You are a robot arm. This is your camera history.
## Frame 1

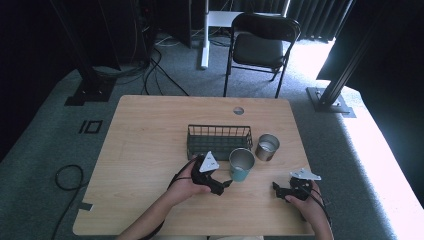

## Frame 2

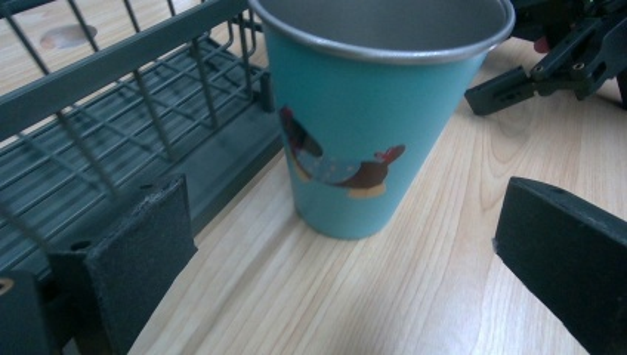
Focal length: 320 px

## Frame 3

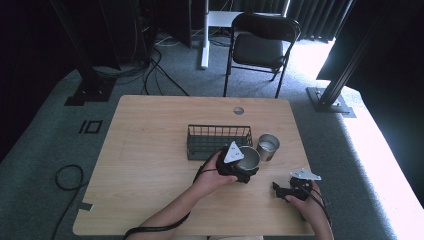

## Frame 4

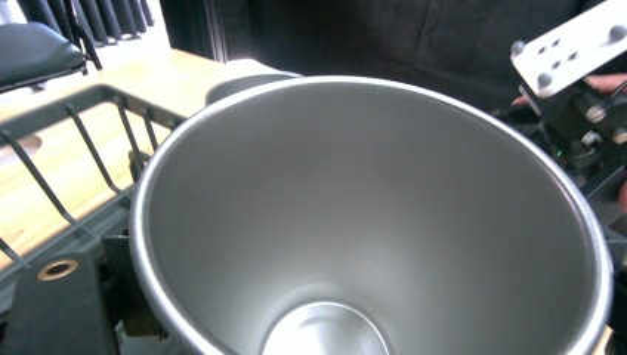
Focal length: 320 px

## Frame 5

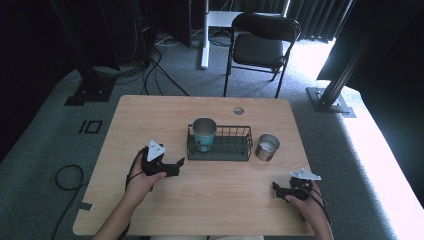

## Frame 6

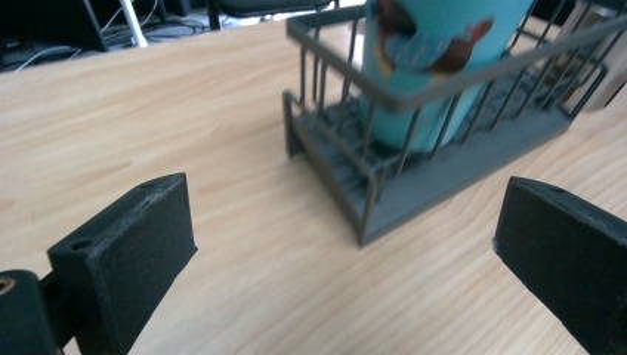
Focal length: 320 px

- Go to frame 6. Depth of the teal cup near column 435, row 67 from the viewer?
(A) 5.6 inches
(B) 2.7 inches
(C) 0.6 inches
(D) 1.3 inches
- A
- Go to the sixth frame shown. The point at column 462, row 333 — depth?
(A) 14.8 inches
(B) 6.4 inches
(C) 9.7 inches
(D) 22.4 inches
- B
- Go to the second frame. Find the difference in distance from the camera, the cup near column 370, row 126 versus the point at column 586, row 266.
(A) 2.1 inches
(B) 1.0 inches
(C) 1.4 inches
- C
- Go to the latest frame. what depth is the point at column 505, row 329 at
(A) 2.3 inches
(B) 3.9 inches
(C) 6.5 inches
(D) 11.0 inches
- C
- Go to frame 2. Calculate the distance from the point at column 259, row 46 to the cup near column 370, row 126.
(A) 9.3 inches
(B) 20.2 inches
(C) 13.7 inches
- A
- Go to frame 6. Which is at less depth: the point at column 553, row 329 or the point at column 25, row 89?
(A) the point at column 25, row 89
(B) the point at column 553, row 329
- B
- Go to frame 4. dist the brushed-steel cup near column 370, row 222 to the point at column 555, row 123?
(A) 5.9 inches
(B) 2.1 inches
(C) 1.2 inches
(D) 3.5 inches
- A
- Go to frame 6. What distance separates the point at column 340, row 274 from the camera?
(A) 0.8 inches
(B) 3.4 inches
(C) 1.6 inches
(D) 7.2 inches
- D
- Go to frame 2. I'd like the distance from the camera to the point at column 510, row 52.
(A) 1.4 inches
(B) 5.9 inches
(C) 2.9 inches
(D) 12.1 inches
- D
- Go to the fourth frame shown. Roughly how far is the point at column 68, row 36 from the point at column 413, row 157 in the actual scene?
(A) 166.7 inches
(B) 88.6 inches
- B
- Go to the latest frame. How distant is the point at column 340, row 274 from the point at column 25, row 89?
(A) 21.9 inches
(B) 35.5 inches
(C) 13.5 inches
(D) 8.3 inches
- C
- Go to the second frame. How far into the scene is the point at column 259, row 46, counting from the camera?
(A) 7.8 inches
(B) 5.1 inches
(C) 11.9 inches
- C
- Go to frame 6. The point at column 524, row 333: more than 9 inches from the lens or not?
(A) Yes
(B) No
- B
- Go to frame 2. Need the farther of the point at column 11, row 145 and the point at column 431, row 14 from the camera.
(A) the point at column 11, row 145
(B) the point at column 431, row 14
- A
